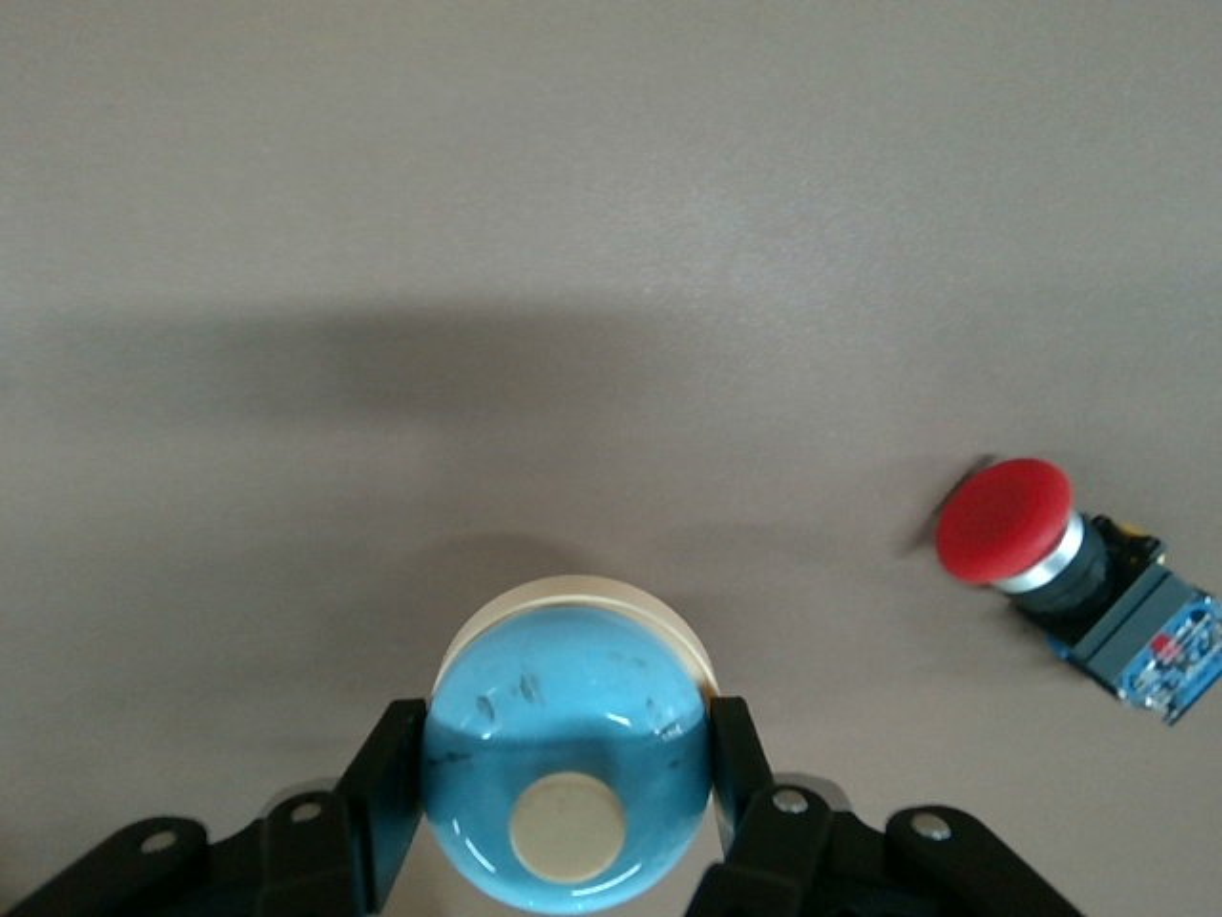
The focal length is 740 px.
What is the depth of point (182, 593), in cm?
20.9
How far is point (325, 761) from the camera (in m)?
0.221
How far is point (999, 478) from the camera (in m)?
0.197
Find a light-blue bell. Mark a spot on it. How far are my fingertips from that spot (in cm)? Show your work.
Where the fingertips would meet: pixel (566, 730), depth ≈ 16.4 cm
Light-blue bell: pixel (566, 755), depth ≈ 13.0 cm
Forward = object depth − fingertip depth = 13.0 − 16.4 = -3.4 cm
Right of the fingertips ≈ 0.2 cm
Down from the fingertips ≈ -0.8 cm
Distance = √(forward² + right² + down²) = √((-3.4)² + 0.2² + (-0.8)²) = 3.5 cm
